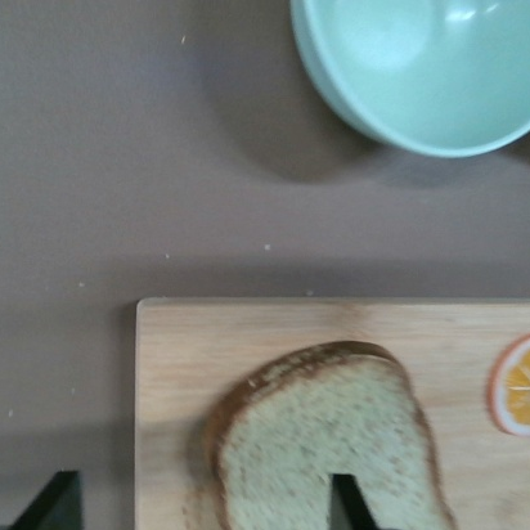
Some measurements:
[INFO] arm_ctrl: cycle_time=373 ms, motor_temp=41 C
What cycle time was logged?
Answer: The logged cycle time was 373 ms.
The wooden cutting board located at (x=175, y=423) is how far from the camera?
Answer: 22.7 cm
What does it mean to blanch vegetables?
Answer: Boil briefly, then chill in cold water
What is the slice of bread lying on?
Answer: The slice of bread is lying on a wooden board.
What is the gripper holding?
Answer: The gripper's jaws are open and it does not appear to be holding anything.
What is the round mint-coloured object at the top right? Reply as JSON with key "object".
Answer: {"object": "bowl"}
